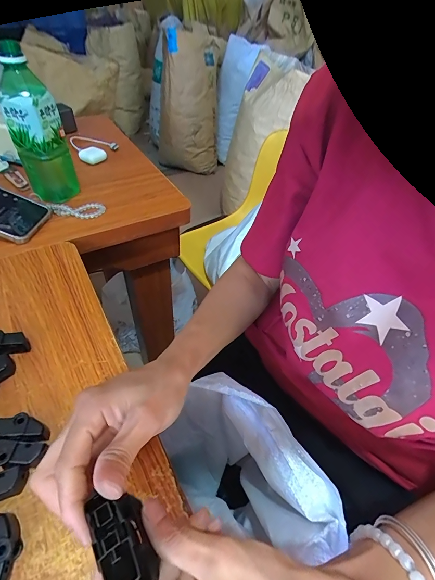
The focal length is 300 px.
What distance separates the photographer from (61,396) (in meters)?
0.279

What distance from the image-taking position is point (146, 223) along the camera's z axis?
18.95 inches

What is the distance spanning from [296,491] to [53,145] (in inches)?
20.83

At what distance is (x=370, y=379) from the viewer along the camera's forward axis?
235 millimetres

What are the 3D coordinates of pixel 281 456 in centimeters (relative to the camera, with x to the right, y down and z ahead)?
(6.5, 17.0, 30.6)

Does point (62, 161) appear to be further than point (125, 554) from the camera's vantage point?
Yes

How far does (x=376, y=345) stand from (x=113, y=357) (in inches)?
9.69

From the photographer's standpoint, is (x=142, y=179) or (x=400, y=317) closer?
(x=400, y=317)

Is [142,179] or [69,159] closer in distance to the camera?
[69,159]

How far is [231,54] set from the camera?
1.528m

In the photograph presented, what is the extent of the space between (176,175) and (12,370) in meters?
1.555

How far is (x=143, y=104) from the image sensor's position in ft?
6.493

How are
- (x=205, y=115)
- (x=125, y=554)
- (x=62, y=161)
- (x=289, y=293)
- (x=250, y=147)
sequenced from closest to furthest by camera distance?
(x=125, y=554)
(x=289, y=293)
(x=62, y=161)
(x=250, y=147)
(x=205, y=115)

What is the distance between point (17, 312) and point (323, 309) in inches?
12.98

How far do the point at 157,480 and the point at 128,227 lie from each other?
1.149ft

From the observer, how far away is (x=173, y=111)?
59.71 inches

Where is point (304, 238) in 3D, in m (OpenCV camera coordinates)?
(0.077, -0.046, 0.268)

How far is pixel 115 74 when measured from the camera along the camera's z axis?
1264 mm

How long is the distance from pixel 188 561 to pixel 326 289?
0.205 meters

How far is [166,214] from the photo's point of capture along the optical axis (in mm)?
490

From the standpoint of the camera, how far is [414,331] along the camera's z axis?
212 millimetres

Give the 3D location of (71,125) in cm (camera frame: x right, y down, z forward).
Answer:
(-32.1, -36.1, 66.1)

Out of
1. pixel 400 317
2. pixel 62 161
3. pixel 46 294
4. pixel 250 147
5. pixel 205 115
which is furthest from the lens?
pixel 205 115
